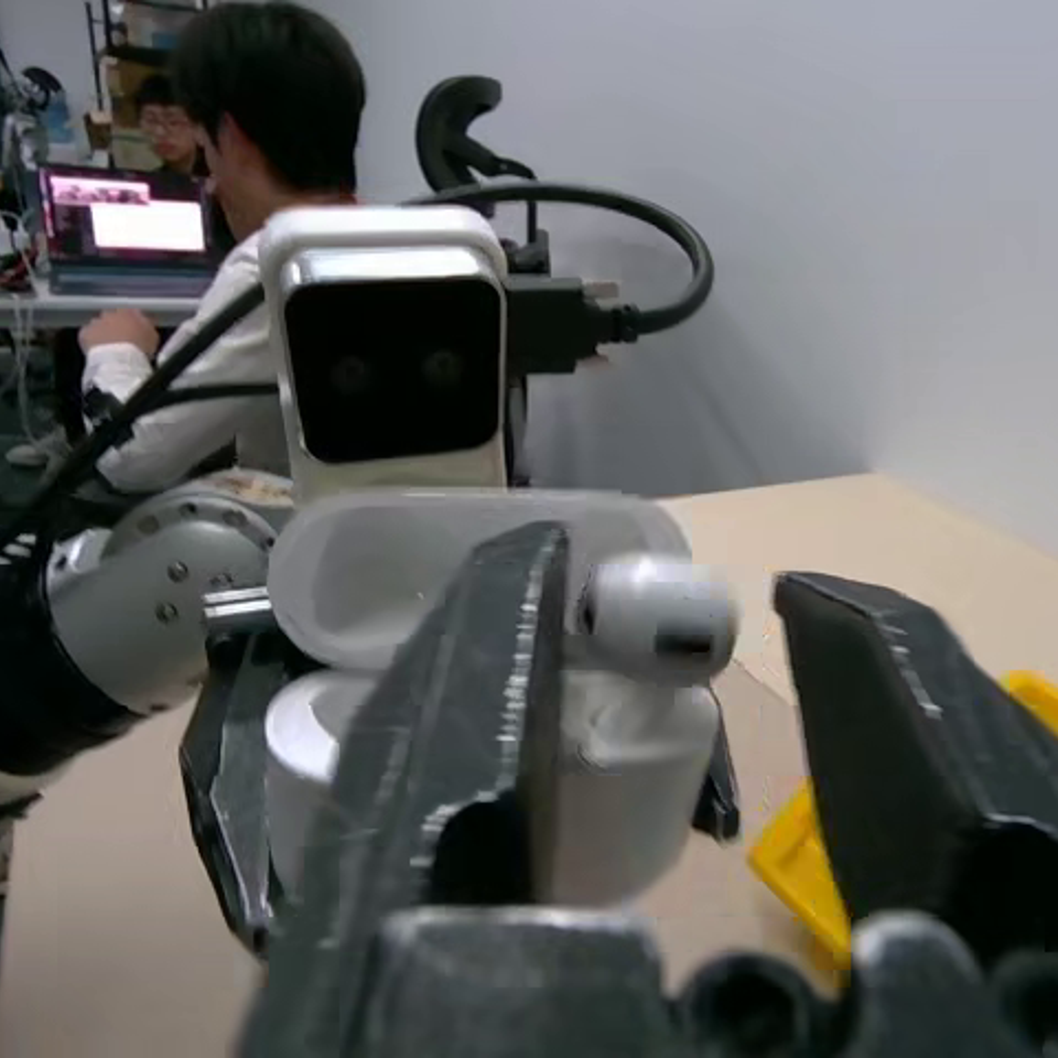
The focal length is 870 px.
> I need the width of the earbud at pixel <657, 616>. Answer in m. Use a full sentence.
The breadth of the earbud at pixel <657, 616> is about 0.018 meters.
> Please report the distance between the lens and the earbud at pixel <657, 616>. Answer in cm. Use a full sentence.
The earbud at pixel <657, 616> appears at a camera distance of 9.7 centimeters.
